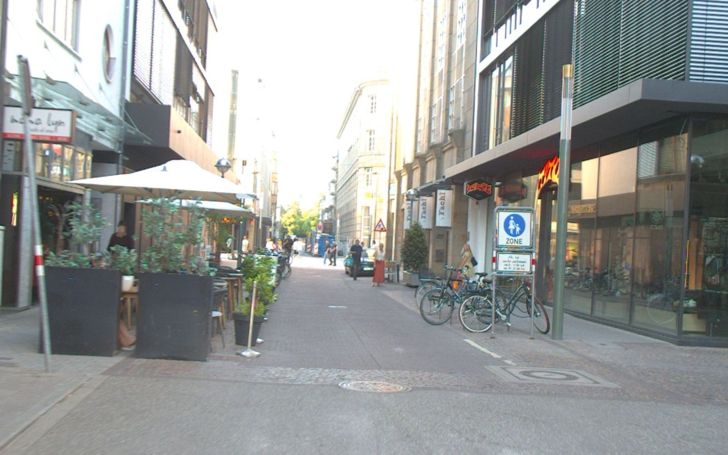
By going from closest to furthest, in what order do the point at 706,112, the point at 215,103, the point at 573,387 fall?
1. the point at 573,387
2. the point at 706,112
3. the point at 215,103

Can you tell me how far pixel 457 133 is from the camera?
33126 millimetres

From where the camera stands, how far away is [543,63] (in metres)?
22.5

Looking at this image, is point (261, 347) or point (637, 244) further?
point (637, 244)

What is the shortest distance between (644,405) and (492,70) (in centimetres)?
2138

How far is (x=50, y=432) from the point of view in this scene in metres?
6.20

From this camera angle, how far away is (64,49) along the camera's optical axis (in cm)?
1556

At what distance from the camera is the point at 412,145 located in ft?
164

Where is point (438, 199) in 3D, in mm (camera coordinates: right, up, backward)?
(3005, 1081, -33296)

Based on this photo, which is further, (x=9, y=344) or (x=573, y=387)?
(x=9, y=344)

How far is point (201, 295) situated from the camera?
9759mm

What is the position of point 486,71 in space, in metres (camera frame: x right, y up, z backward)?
(4.34, 5.26, -29.21)

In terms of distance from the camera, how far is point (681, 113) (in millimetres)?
14259

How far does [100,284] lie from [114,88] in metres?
11.2

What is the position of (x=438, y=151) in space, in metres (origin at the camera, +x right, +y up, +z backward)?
(3.44, 3.32, -37.87)

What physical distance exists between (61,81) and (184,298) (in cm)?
755

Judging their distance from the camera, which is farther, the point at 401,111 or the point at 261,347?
the point at 401,111

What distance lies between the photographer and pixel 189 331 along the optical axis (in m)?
9.76

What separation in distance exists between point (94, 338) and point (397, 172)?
43229 mm

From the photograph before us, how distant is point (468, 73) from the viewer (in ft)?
109

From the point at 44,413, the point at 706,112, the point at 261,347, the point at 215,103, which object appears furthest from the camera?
the point at 215,103

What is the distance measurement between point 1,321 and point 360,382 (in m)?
6.67

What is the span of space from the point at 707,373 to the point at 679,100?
4349 mm
